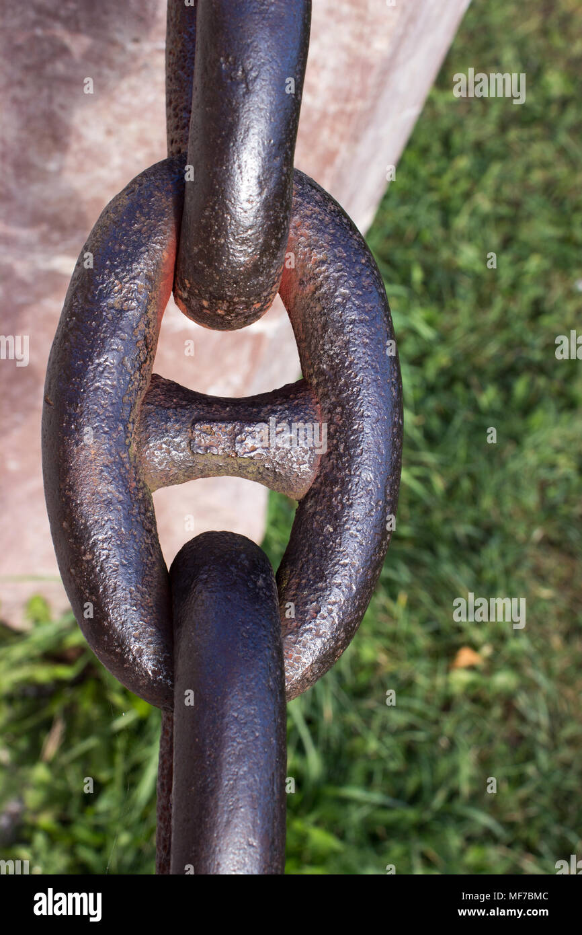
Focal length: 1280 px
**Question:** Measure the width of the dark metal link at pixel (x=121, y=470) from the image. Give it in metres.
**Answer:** around 0.189 metres

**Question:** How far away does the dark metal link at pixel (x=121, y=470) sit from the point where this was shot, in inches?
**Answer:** around 25.8 inches

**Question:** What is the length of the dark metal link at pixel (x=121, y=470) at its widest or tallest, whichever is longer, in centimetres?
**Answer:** around 29.0 centimetres

